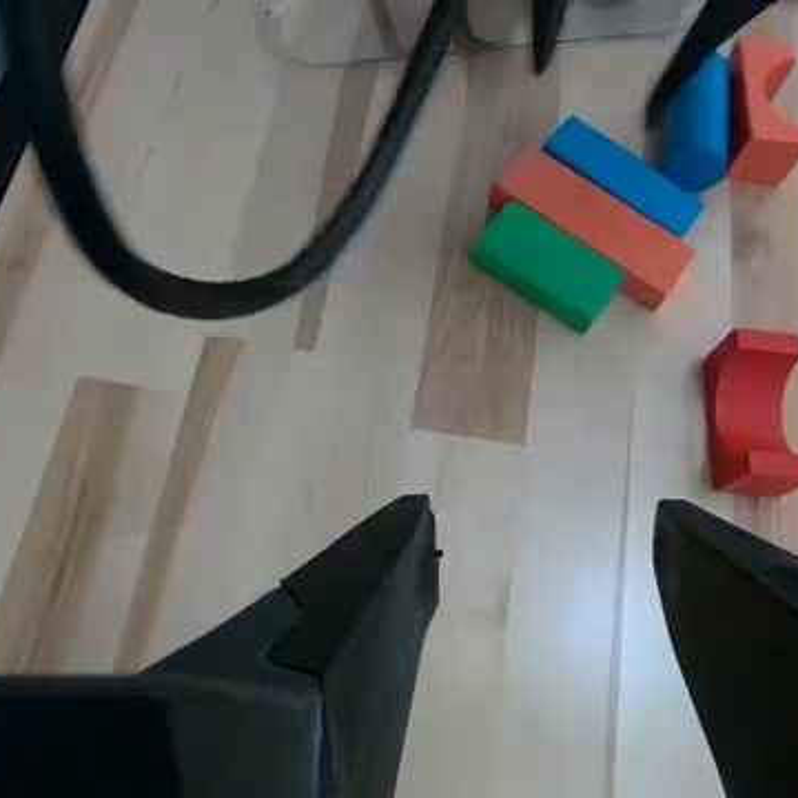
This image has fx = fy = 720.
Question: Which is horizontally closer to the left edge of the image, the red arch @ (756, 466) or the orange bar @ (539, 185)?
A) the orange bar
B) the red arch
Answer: A

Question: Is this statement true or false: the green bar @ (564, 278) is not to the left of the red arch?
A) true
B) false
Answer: B

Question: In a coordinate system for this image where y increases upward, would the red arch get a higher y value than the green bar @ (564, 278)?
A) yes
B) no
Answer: B

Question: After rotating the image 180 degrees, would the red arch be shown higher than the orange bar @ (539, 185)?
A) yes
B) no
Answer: A

